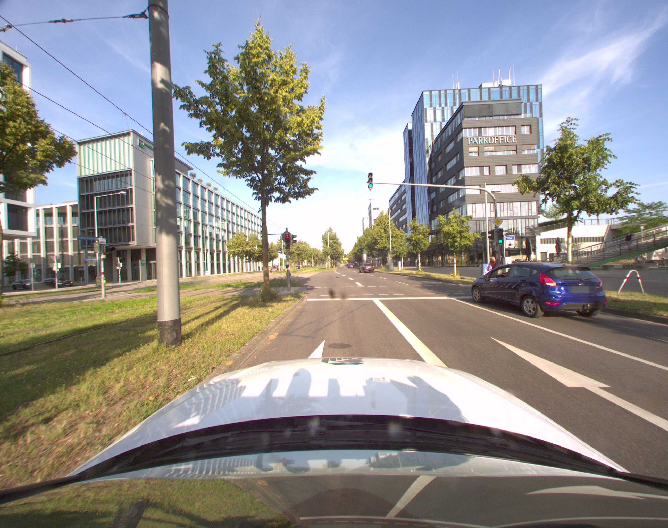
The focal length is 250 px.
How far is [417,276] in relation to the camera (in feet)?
76.3

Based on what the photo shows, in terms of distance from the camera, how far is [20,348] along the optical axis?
4.91 meters

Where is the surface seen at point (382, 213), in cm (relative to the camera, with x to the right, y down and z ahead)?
(789, -879, 4516)

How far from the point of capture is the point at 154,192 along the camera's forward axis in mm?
4173

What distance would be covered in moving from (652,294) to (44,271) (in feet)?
314

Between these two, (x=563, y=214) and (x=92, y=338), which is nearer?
(x=92, y=338)

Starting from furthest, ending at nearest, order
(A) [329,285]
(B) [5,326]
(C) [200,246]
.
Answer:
(C) [200,246] > (A) [329,285] > (B) [5,326]

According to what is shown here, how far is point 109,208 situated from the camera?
158 ft

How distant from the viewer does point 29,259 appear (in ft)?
197

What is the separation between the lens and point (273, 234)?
13.8 metres

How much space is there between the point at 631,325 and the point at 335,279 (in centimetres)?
1867

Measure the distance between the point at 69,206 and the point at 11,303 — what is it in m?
68.7

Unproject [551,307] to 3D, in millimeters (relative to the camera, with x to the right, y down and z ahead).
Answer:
(5124, 1073, 6020)

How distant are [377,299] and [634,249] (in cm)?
3000

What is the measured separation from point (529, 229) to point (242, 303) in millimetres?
50179

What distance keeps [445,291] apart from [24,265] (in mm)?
81548

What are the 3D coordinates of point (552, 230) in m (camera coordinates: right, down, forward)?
(36.64, -5.35, 42.75)

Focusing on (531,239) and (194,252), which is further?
(194,252)

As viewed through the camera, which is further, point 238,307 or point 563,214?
point 563,214

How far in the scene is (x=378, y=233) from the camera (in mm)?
43844

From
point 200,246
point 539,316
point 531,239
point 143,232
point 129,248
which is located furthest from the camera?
point 200,246

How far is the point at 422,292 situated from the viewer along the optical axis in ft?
40.2

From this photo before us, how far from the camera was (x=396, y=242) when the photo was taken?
36739mm
